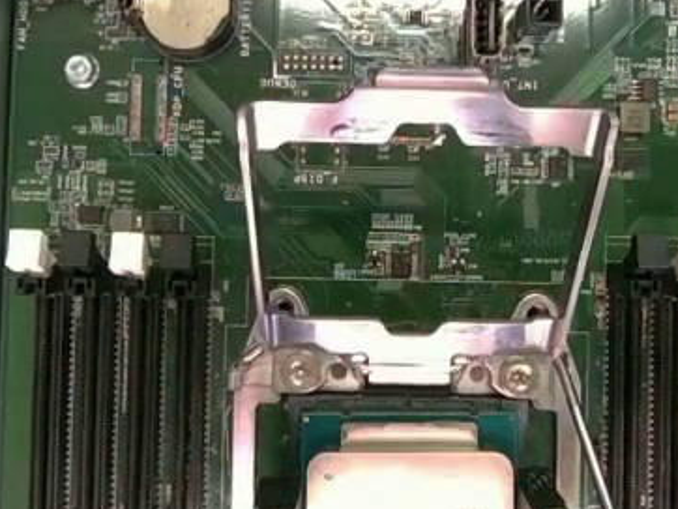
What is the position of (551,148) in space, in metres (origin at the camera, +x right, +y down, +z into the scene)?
(0.047, -0.024, 0.162)

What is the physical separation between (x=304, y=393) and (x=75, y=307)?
53 millimetres

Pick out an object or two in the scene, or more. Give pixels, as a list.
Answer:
- cover [332, 116]

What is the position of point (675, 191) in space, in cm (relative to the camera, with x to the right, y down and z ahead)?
(7.5, -1.4, 16.2)

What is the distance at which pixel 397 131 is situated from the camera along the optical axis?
0.162 metres

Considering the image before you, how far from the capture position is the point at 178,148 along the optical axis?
0.166 m

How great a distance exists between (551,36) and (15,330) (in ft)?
0.442

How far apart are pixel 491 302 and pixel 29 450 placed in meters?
0.106

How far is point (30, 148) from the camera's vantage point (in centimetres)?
16.7

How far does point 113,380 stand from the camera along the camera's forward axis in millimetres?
165

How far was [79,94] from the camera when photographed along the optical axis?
0.545 feet

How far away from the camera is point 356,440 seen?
15.5 centimetres

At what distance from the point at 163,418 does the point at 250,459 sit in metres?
0.021

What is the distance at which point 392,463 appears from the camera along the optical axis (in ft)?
0.488

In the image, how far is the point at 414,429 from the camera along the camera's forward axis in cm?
15.4
